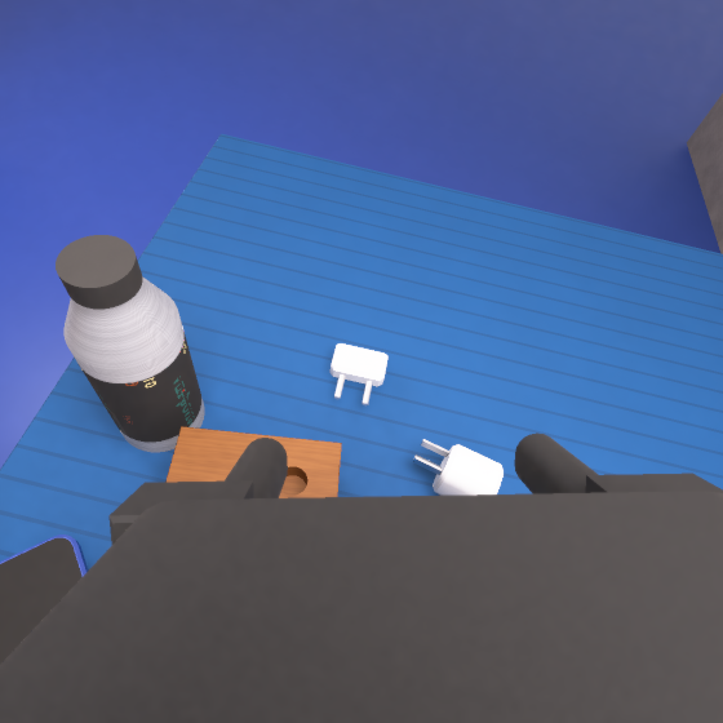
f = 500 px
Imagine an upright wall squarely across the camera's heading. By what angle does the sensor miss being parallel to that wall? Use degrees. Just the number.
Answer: 56
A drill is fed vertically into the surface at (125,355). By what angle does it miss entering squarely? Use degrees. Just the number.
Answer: 65
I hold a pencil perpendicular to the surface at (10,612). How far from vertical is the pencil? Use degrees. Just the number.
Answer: 0
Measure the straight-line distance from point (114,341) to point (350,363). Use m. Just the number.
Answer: 0.158
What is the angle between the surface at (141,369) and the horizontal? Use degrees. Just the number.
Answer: 89
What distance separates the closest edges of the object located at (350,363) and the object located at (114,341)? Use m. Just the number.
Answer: 0.083
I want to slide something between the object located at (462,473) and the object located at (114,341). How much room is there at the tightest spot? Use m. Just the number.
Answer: 0.133
